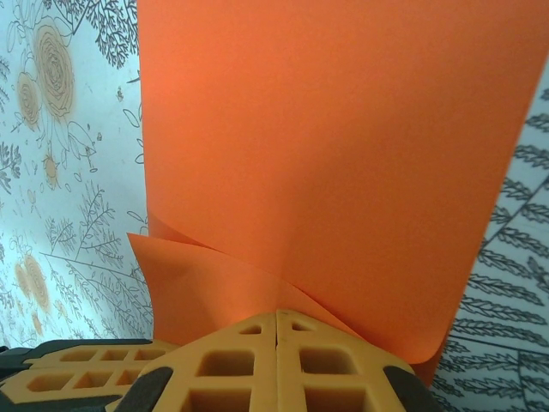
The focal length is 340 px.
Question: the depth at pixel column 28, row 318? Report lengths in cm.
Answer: 29.6 centimetres.

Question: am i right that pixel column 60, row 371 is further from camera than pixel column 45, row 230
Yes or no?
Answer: No.

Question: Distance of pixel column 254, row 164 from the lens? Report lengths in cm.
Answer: 8.5 centimetres.

